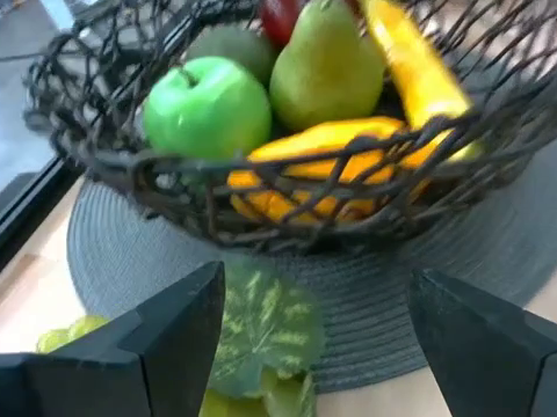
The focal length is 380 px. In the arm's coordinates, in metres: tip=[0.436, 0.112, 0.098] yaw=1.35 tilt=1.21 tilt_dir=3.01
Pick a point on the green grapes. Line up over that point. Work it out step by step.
Green grapes: pixel (258, 349)
Going straight down, the gripper lands at: (345, 391)
Offset right in the picture ≈ -0.026 m
Offset up in the picture ≈ -0.003 m
Picture right, in the arm's axes = (cos(yaw), sin(yaw)) = (cos(1.35), sin(1.35)) = (0.219, 0.976)
Picture up, in the arm's axes = (-sin(yaw), cos(yaw)) = (-0.976, 0.219)
Move = offset right · picture right + offset up · picture up = -0.026 · (0.219, 0.976) + (-0.003) · (-0.976, 0.219) = (-0.003, -0.026) m
Goal = tip + move = (0.436, 0.112) + (-0.003, -0.026) = (0.433, 0.086) m
Length of the move = √((-0.003)² + (-0.026)²) = 0.026 m
Lined up already (within 0.02 m)? 0.026 ≥ 0.02, so no
